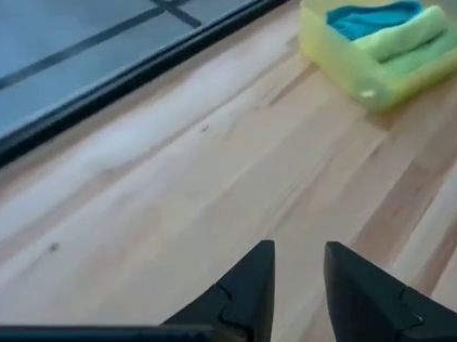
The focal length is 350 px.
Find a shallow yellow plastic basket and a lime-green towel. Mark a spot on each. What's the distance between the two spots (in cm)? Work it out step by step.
Shallow yellow plastic basket: at (380, 88), depth ≈ 42.9 cm
Lime-green towel: at (396, 39), depth ≈ 46.5 cm
Gap in the image plane ≈ 8.4 cm
Depth gap = 46.5 − 42.9 = 3.6 cm
Distance = √(gap in the image plane² + depth gap²) = √(8.4² + 3.6²) = 9.1 cm
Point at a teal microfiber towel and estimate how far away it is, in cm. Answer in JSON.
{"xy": [355, 21], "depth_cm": 48.8}
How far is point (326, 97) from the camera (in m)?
0.46
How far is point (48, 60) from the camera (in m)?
1.71
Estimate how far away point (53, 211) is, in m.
0.33
